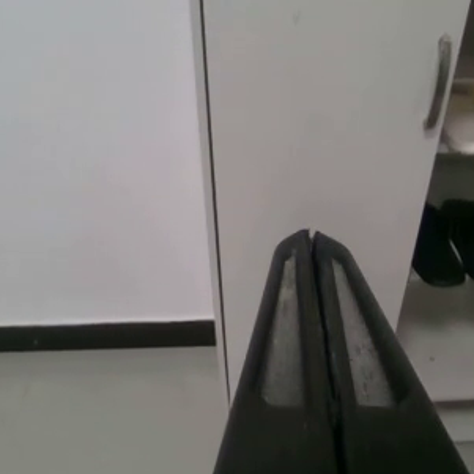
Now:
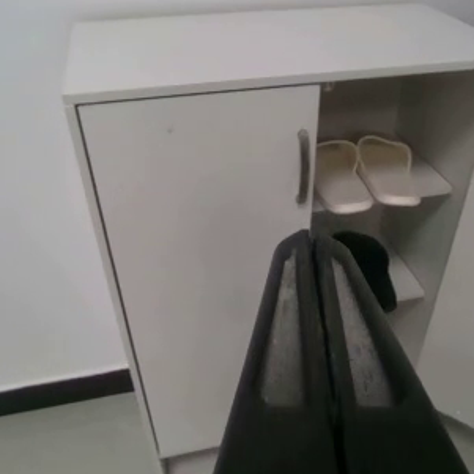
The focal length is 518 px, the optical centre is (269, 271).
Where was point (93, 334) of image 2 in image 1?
[185, 279]
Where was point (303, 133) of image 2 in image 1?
[445, 38]
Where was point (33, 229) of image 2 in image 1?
[135, 156]
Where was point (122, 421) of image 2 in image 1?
[194, 373]
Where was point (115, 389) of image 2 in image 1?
[191, 341]
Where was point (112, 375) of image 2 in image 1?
[197, 324]
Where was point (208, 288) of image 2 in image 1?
[310, 219]
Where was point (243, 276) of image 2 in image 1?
[350, 210]
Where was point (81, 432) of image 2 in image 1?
[153, 377]
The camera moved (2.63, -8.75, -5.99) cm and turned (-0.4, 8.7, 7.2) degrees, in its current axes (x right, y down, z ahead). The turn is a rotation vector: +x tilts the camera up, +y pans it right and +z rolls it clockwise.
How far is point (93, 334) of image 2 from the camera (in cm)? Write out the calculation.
Same point in image 1: (185, 279)
Lens distortion: small
With the camera's turn undone = (185, 279) rotated by (0.4, -8.7, -7.2) degrees = (103, 292)
Shift in y = 292 - 334 = -42 px
Pixels from centre = 292 - 271 = 21 px
Depth = (focal length * move down - pixels from centre * move ahead) / shift = (518 * (-8.75) - 21 * (-5.99)) / (-42) = (-4532.5 - (-125.79)) / (-42) = -4406.71 / (-42) = 104.9 cm
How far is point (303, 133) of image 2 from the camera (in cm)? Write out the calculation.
Same point in image 1: (445, 38)
Lens distortion: small
With the camera's turn undone = (445, 38) rotated by (0.4, -8.7, -7.2) degrees = (332, 27)
Shift in y = 27 - 133 = -106 px
Pixels from centre = 27 - 271 = -244 px
Depth = (focal length * move down - pixels from centre * move ahead) / shift = (518 * (-8.75) - (-244) * (-5.99)) / (-106) = (-4532.5 - 1461.56) / (-106) = -5994.06 / (-106) = 56.5 cm
